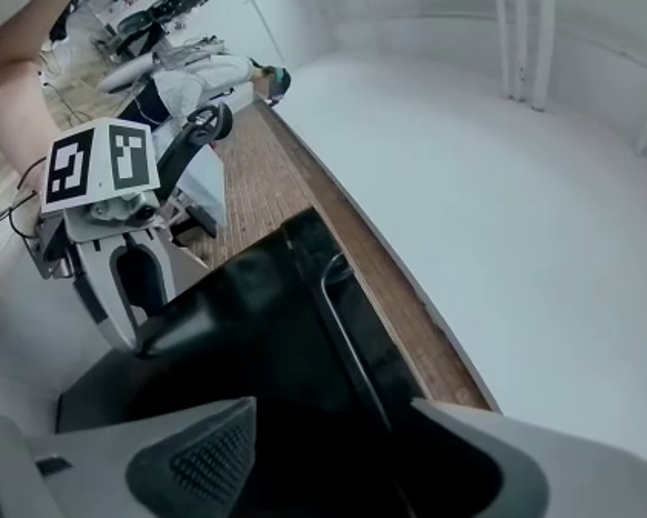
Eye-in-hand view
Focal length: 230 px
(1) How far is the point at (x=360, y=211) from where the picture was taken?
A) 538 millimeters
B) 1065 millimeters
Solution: B)
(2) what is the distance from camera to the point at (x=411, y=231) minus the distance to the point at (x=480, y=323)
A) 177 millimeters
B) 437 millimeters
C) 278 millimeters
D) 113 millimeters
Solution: C)
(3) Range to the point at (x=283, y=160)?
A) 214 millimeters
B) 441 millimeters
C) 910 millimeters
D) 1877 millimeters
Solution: D)
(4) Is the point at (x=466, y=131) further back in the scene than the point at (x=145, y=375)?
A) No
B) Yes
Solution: B)
